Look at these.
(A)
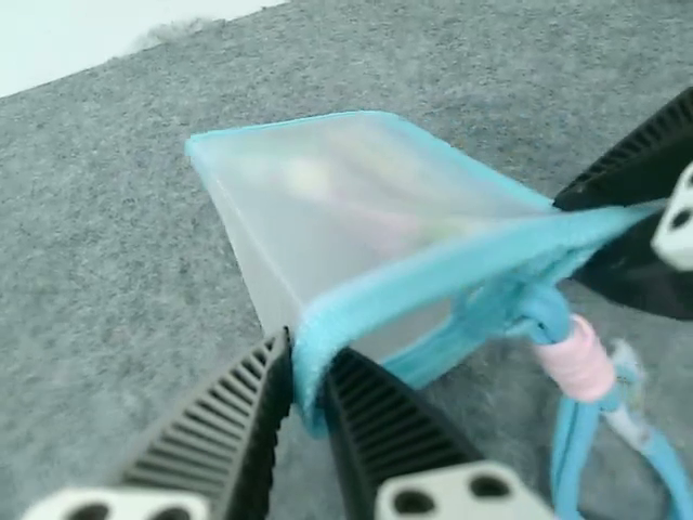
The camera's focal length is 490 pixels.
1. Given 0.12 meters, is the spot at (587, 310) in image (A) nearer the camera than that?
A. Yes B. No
B.
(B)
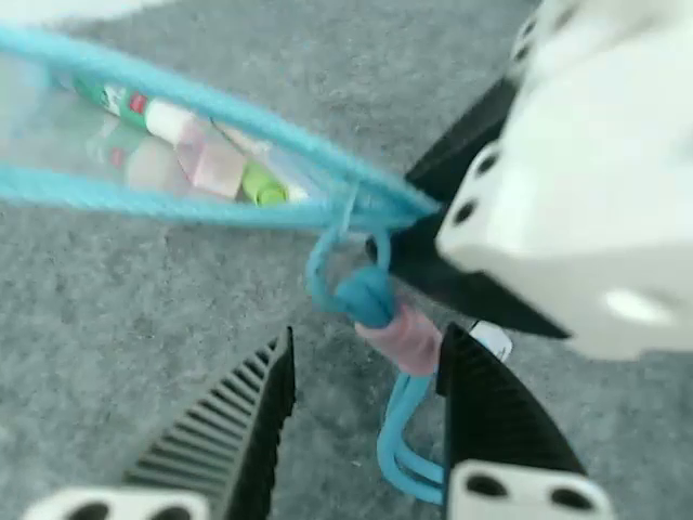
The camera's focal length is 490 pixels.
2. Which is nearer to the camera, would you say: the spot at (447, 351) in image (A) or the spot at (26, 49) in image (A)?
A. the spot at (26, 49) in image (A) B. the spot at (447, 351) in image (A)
B.
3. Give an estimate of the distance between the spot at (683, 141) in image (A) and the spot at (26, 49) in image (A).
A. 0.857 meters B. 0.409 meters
B.
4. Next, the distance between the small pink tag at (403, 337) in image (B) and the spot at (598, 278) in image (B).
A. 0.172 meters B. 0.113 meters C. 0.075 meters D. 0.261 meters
C.
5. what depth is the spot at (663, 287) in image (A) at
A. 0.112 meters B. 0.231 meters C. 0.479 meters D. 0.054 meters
A.
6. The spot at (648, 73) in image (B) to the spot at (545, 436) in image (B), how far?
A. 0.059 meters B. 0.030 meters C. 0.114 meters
A.
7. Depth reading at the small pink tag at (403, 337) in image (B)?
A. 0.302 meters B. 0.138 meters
B.
